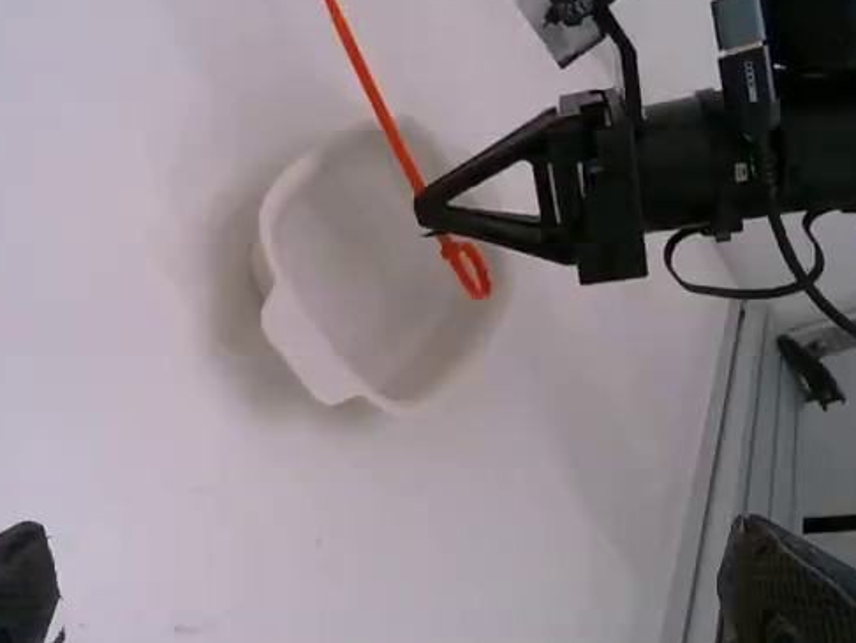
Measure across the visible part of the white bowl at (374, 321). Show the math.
Physical span ~ 14.4 cm
Edges: (274, 185), (455, 375)
Span in the image = sqrt((455 - 274)**2 + (375 - 185)**2) = 262 px
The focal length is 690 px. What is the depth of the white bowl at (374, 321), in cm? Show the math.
Distance = focal length * physical span / span in the image = 690 * 14.4 / 262 = 37.9 cm
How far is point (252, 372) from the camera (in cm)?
33.7
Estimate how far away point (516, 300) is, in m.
0.526
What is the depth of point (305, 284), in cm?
37.9
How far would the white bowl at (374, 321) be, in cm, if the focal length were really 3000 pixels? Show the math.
Distance = focal length * physical span / span in the image = 3000 * 14.4 / 262 = 164.9 cm
